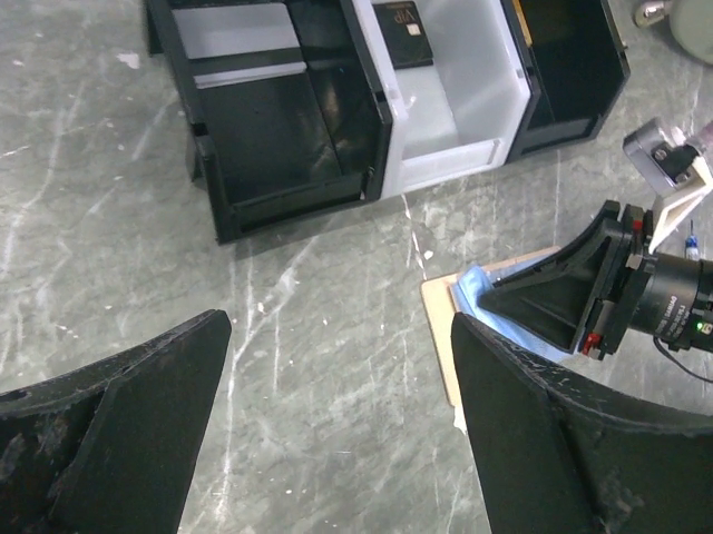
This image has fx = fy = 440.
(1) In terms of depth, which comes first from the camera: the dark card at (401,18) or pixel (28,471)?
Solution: Pixel (28,471).
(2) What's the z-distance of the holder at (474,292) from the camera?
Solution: 14.7 inches.
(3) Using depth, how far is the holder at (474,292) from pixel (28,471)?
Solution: 13.5 inches.
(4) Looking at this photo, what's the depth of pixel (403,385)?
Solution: 13.6 inches.
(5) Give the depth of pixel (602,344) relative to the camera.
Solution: 11.9 inches.
